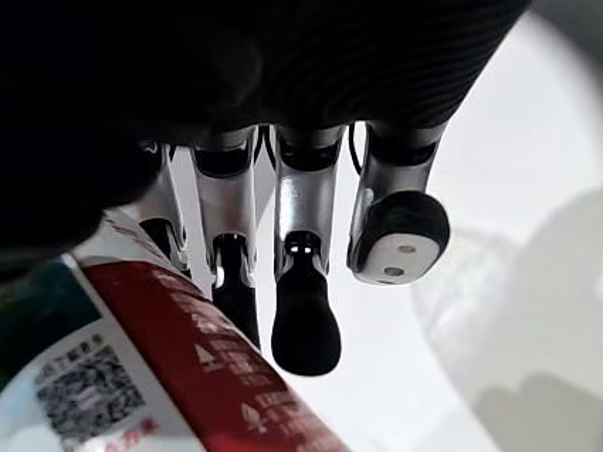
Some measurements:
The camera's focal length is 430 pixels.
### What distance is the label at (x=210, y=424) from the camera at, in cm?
6.5 cm.

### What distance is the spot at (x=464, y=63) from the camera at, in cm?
7.2 cm.

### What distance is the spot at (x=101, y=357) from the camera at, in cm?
7.3 cm.

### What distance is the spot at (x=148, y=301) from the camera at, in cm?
8.5 cm.

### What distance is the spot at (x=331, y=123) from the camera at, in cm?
8.2 cm.

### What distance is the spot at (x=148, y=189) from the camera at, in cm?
6.4 cm.

